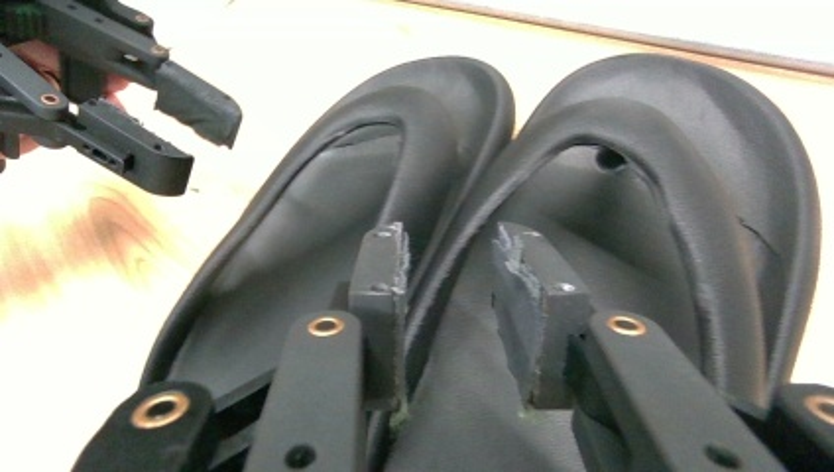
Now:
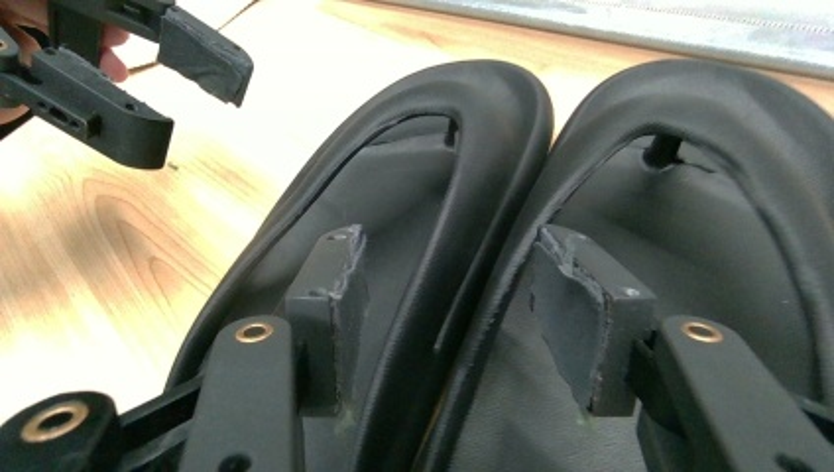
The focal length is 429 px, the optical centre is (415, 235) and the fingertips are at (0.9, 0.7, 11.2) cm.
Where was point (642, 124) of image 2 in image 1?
[571, 135]
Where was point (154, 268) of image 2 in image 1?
[140, 267]
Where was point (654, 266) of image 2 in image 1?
[592, 262]
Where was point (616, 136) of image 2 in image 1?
[547, 146]
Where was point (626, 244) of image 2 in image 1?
[571, 242]
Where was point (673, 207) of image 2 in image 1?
[618, 207]
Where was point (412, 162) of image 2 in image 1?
[375, 164]
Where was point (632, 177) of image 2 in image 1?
[584, 177]
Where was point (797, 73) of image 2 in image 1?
[764, 64]
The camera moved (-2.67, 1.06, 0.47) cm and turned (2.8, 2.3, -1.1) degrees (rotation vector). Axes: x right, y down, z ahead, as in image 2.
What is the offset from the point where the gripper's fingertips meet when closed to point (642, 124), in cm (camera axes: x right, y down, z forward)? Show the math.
In image 1: (571, 135)
Lens distortion: small
Corrected for the turn = (571, 135) rotated by (-2.8, -2.3, 1.1) degrees = (552, 161)
Disparity in x = 552 - 642 = -90 px
Pixels from centre = 552 - 415 = 137 px
Depth = (focal length × move right - pixels from centre × move ahead) / disparity = (429 × (-2.67) - 137 × 0.47) / (-90) = (-1145.43 - 64.39) / (-90) = -1209.82 / (-90) = 13.4 cm
Right of the camera = (x - centre x) × depth / focal length = (642 - 415) × 13.4 / 429 = 7.1 cm
Down from the camera = (y - centre y) × depth / focal length = (124 - 235) × 13.4 / 429 = -3.5 cm
Offset = (right, down, depth) - fingertips = (7.1, -3.5, 13.4) - (0.9, 0.7, 11.2) = (6.2, -4.2, 2.2) cm
Between the fingers? no
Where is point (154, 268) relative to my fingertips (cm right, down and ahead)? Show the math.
In image 1: (140, 267)
Lens distortion: small
Corrected for the turn = (140, 267) rotated by (-2.8, -2.3, 1.1) degrees = (113, 284)
Disparity in x = 113 - 154 = -41 px
Pixels from centre = 113 - 415 = -302 px
Depth = (focal length × move right - pixels from centre × move ahead) / disparity = (429 × (-2.67) - (-302) × 0.47) / (-41) = (-1145.43 - (-141.94)) / (-41) = -1003.49 / (-41) = 24.5 cm
Right of the camera = (x - centre x) × depth / focal length = (154 - 415) × 24.5 / 429 = -14.9 cm
Down from the camera = (y - centre y) × depth / focal length = (268 - 235) × 24.5 / 429 = 1.9 cm
Offset = (right, down, depth) - fingertips = (-14.9, 1.9, 24.5) - (0.9, 0.7, 11.2) = (-15.8, 1.2, 13.3) cm
Between the fingers? no
